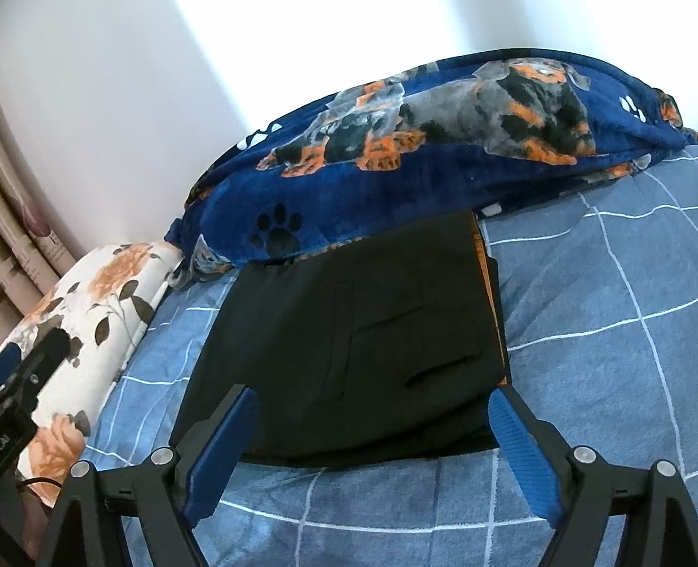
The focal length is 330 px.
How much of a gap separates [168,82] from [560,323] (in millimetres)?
676

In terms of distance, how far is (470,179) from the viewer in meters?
0.304

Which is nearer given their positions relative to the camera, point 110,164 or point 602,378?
point 602,378

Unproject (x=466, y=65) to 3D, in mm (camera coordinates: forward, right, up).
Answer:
(345, 151, 298)

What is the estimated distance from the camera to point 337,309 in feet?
0.893

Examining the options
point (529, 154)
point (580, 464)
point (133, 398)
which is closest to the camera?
point (580, 464)

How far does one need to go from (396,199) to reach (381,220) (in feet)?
0.094

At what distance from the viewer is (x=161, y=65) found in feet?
1.374

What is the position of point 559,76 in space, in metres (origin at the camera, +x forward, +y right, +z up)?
(0.265, 0.240, 0.251)

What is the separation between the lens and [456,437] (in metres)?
0.161

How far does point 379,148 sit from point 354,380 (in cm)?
24.6

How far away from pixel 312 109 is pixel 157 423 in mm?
475

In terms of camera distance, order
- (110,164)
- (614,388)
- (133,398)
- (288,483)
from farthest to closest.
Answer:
1. (110,164)
2. (133,398)
3. (288,483)
4. (614,388)

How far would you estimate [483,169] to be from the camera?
0.298 meters

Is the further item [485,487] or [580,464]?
[485,487]

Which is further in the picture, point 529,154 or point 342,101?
point 342,101

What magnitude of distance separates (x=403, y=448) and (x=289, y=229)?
0.917 ft

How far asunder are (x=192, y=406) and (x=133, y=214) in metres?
0.611

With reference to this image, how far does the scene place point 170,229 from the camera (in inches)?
25.31

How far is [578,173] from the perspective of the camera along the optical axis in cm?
27.9

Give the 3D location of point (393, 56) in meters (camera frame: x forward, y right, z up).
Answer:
(0.389, 0.058, 0.334)

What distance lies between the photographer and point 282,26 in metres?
0.374

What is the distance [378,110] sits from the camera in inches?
14.36
